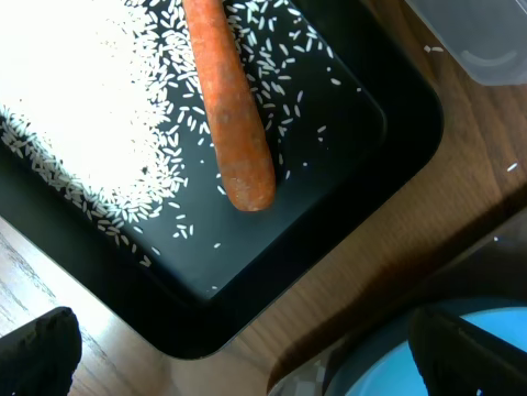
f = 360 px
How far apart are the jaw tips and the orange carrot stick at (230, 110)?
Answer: 113 millimeters
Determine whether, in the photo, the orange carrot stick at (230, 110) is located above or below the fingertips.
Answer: above
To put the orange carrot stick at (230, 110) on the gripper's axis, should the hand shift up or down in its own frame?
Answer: up
